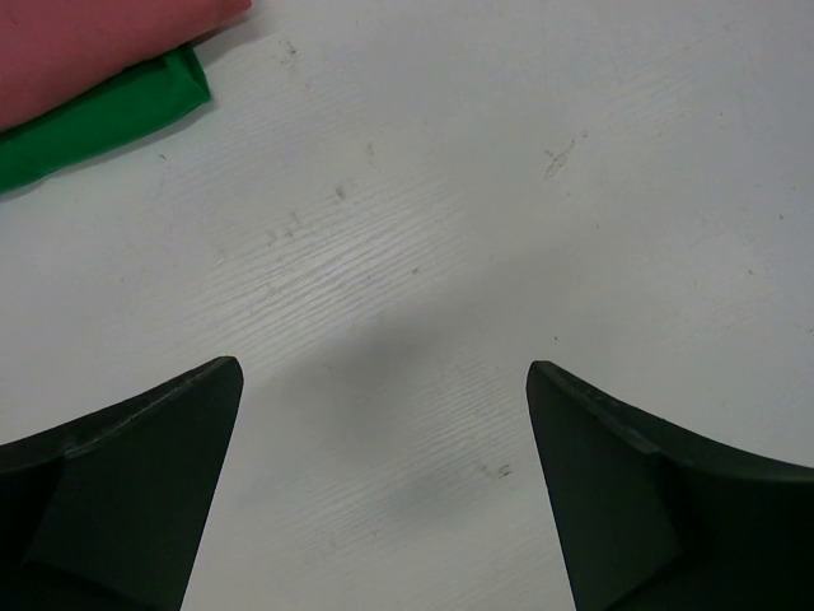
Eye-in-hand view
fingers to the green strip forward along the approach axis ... 6.3 inches
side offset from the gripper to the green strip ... Left 6.0 inches
